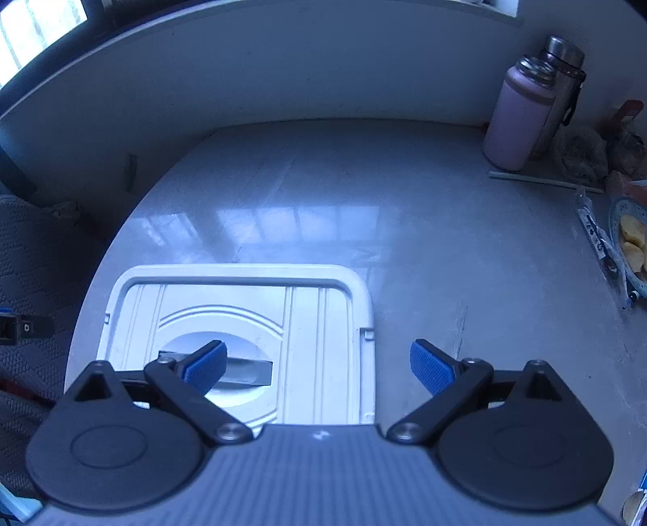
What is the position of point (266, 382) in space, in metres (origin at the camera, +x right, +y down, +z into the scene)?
(-0.049, 0.102, 0.254)

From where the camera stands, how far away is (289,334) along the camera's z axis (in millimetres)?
278

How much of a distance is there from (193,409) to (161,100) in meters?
0.629

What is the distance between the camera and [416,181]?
15.27 inches

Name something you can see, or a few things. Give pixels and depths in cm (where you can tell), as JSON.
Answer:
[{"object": "pink bottle", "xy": [516, 121], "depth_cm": 32.9}, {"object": "steel bottle", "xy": [560, 89]}, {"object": "thin pen-like stick", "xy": [542, 180], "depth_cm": 38.1}, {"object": "grey table", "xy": [445, 263], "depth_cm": 32.4}]

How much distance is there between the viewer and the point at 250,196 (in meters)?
0.392

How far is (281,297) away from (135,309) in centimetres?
17.6

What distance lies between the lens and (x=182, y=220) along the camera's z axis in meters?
0.379

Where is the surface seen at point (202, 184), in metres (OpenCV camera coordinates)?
(-0.178, -0.128, 0.414)

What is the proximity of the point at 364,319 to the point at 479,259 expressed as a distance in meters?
0.166

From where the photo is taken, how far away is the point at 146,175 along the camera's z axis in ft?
2.120

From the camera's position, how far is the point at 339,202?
0.376 metres

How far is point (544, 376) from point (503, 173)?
42.3cm

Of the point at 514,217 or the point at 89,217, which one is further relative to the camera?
the point at 89,217

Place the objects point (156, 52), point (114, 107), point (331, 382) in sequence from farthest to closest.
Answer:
point (114, 107)
point (156, 52)
point (331, 382)

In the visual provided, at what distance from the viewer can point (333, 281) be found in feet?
0.987

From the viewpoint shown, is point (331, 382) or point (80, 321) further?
point (80, 321)

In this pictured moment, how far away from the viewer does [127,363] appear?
25.5 centimetres
